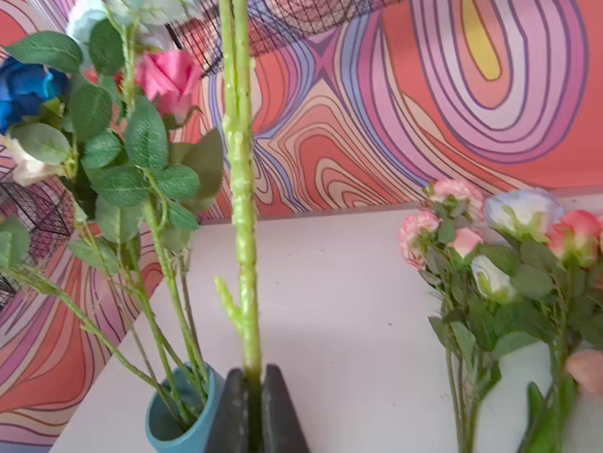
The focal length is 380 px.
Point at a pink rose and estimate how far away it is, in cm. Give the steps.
Pixel: (167, 73)
Edge pixels: (137, 66), (195, 91)
Span in the image = √((195 - 137)² + (91 - 66)²) = 63 px
Actual span ≈ 4.7 cm
Distance = focal length · actual span / span in the image = 380 · 4.7 / 63 = 28.3 cm
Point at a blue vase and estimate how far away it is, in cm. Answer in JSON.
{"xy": [178, 445], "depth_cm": 30.0}
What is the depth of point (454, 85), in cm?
57.4
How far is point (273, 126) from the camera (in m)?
0.78
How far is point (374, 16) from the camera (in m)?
0.57
